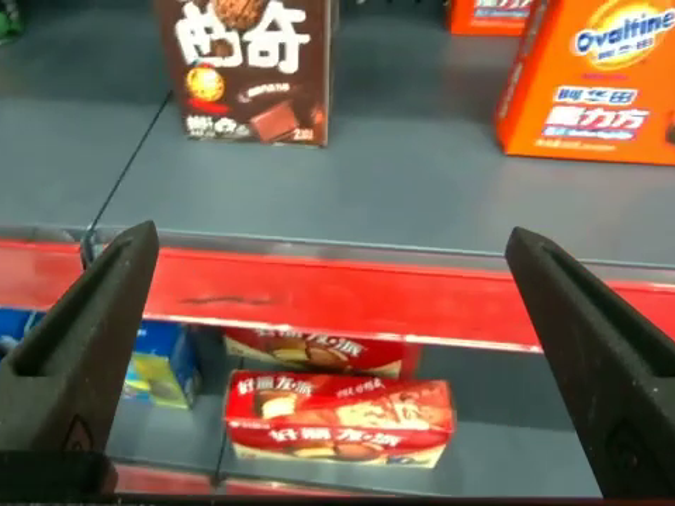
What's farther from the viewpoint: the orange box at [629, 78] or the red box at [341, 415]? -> the red box
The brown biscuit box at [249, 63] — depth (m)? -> 0.261 m
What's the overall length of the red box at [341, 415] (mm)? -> 231 mm
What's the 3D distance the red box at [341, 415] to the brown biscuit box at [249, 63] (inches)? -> 13.9 in
